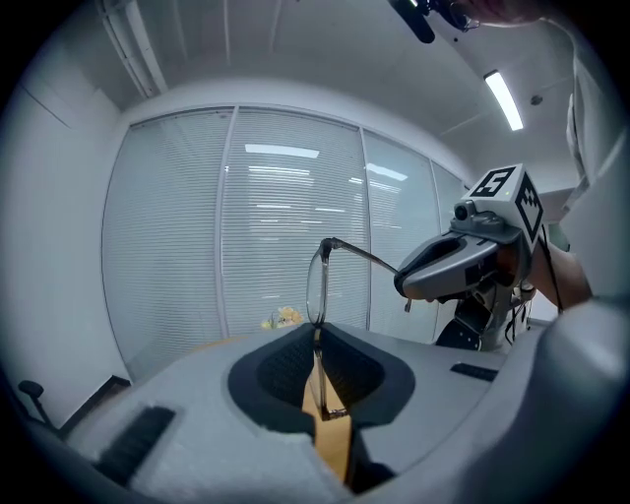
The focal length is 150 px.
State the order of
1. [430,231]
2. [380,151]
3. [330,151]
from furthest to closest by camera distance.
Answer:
[430,231] > [380,151] > [330,151]

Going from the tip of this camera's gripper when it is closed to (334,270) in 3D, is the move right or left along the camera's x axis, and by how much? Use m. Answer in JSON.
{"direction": "right", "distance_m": 0.123}

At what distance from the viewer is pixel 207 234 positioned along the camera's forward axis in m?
0.80

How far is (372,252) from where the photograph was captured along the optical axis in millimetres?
1144

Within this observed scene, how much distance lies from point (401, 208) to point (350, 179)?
22.41 inches

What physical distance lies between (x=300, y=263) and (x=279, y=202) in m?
0.43

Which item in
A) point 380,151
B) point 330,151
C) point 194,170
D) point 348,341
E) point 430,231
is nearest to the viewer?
point 348,341

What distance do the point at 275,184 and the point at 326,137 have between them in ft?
1.99

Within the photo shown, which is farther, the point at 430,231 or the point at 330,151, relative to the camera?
the point at 430,231

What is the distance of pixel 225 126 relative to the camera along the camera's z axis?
0.81 metres

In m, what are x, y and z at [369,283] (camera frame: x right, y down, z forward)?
(0.433, 0.262, 1.138)

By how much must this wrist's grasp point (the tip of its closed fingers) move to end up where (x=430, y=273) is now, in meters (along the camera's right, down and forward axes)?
(0.096, -0.034, 0.004)

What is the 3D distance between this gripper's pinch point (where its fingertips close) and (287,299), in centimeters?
90.8

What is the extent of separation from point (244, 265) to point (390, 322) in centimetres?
132.4

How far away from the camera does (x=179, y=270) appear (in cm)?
75.0

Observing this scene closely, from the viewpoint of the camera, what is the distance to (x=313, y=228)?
39.52 inches

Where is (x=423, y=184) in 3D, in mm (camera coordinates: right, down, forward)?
(1218, -755, 1376)

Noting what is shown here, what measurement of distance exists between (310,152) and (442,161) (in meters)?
1.95

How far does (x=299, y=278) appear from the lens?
0.98 metres

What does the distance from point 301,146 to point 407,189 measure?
1074 millimetres

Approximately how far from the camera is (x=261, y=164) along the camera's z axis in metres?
0.90

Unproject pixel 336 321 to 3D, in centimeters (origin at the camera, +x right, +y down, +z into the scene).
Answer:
(15.4, 52.7, 105.0)

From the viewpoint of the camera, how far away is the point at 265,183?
907mm

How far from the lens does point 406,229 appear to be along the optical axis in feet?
4.16

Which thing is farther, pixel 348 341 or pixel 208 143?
pixel 208 143

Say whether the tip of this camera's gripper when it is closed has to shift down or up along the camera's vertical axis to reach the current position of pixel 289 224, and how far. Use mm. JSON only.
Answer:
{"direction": "up", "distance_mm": 228}

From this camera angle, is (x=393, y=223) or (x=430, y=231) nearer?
(x=393, y=223)
